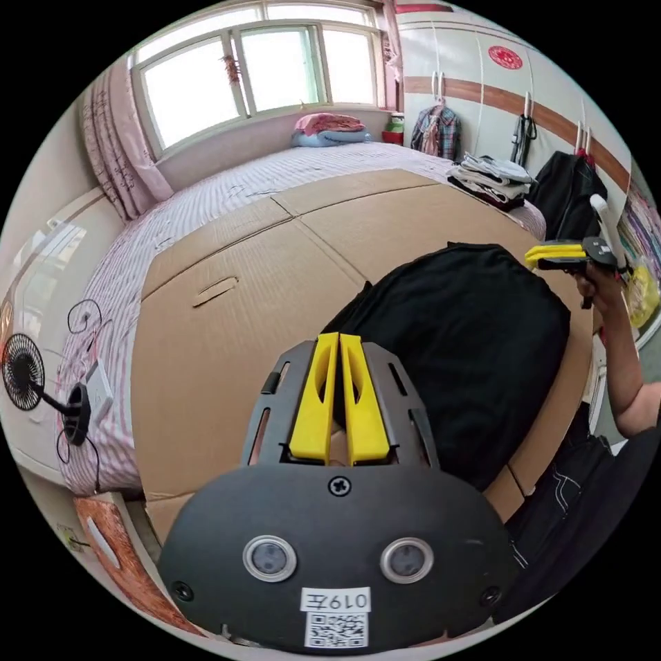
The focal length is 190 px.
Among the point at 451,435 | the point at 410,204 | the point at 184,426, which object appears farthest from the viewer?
the point at 410,204

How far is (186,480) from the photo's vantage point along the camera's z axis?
0.21 metres

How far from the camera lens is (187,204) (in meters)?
1.06

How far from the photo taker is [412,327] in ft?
1.01

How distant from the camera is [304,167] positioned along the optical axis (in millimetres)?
1105

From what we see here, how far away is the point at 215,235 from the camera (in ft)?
2.00

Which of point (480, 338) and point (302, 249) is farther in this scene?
point (302, 249)

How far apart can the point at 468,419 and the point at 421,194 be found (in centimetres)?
85.2

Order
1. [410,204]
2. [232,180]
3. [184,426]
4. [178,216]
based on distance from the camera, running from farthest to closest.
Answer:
[232,180]
[178,216]
[410,204]
[184,426]

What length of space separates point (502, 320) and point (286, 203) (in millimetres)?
801

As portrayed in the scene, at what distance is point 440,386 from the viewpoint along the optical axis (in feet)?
0.82

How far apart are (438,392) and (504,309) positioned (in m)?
0.25

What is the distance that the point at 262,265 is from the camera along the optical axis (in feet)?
1.52

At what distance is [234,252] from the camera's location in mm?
520

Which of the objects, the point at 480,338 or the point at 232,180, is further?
the point at 232,180

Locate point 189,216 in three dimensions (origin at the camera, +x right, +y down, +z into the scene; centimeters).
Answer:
(-86.6, -70.2, 89.0)

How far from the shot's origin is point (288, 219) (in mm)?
586

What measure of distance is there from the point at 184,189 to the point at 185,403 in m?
2.58

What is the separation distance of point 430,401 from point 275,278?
0.39 metres

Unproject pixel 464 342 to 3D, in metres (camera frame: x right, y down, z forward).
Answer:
(0.227, 0.020, 0.284)

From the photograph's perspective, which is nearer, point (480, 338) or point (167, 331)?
point (480, 338)

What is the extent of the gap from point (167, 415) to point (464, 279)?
66.7 cm

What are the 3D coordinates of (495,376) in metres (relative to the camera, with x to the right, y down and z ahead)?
(0.261, 0.072, 0.238)
